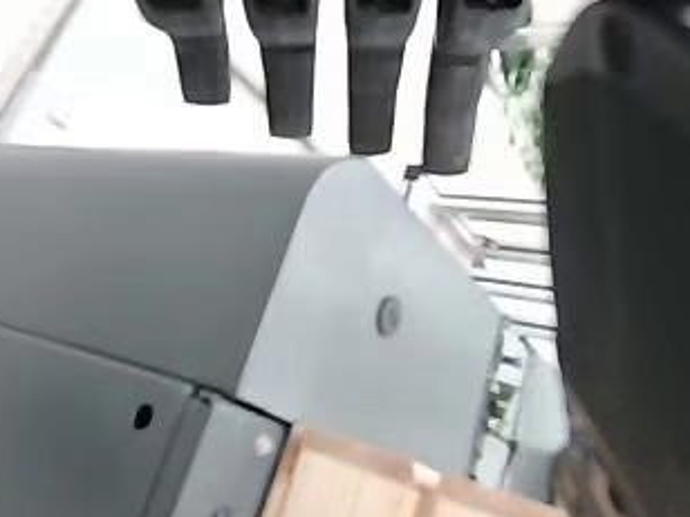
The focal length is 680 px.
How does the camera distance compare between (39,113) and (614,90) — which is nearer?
(614,90)

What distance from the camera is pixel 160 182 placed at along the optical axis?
0.361 meters

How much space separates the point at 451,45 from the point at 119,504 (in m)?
0.237

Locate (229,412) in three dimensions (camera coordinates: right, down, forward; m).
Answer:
(-0.047, 0.062, 0.281)

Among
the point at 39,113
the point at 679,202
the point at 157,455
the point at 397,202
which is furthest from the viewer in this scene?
the point at 39,113

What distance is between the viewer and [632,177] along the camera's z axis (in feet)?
0.206

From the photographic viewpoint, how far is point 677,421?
7.0 cm

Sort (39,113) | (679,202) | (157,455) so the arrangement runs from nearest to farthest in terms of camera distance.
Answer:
(679,202) < (157,455) < (39,113)

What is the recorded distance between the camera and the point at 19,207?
1.358ft

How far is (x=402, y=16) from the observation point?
10.3 centimetres

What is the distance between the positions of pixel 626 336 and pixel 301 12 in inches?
2.95

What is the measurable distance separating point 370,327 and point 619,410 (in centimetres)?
27.9

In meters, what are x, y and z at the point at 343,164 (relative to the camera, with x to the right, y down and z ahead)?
(-0.001, -0.046, 0.323)

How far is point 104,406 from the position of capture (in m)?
0.302

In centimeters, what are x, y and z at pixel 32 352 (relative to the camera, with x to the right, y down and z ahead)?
(-15.7, 4.6, 34.1)

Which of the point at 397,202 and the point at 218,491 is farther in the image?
the point at 397,202

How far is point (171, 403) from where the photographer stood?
28.5cm

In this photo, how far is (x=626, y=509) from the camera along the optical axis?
82 mm

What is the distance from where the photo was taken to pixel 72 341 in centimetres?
33.2

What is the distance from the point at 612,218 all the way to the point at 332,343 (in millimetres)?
267

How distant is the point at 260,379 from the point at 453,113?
0.191 meters

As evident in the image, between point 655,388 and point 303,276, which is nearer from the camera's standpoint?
point 655,388

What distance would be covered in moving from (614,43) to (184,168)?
1.051ft
